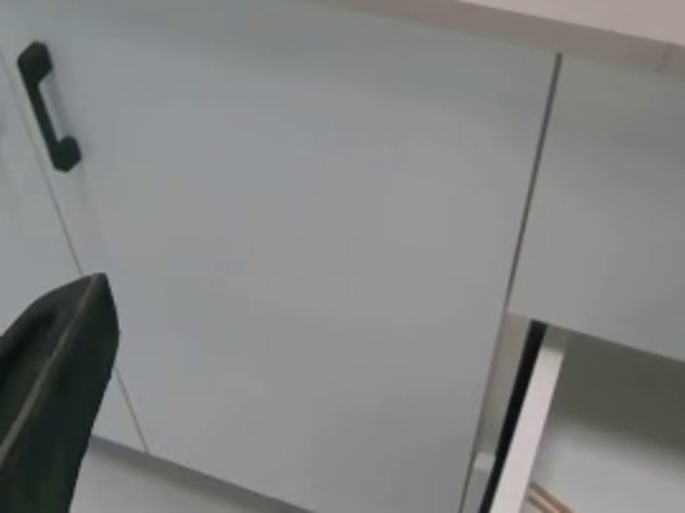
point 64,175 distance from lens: 68 cm
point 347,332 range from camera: 69 cm
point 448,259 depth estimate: 59 cm
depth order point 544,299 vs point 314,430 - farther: point 314,430
